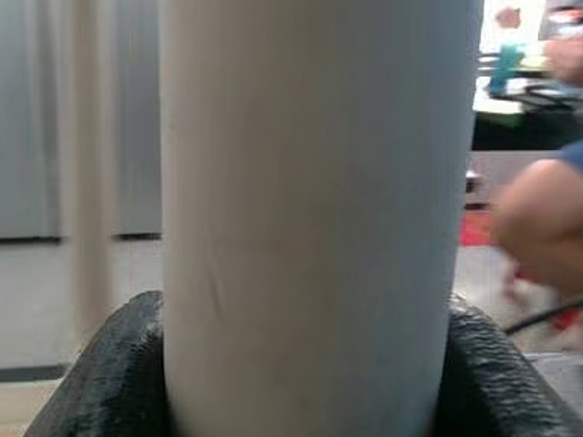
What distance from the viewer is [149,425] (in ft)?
0.208

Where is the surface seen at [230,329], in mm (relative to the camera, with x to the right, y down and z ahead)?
(-6, 11, 60)

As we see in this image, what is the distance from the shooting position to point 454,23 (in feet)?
0.187

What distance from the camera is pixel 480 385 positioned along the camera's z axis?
67mm

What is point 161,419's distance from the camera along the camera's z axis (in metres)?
0.066

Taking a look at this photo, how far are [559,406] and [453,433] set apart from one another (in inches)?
0.43

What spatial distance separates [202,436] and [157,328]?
1.6cm

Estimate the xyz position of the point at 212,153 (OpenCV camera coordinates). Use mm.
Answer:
(-8, -6, 58)

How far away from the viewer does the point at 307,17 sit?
54 millimetres

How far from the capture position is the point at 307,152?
0.183 feet

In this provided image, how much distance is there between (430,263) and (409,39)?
2.1cm

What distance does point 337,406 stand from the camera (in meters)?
0.060

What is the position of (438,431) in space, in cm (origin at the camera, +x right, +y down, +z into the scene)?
(1.6, 2.4, 6.9)

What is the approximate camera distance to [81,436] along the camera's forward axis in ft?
0.192

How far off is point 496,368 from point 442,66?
0.034m

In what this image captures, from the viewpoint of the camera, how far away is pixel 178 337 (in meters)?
0.064

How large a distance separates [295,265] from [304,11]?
0.023 metres
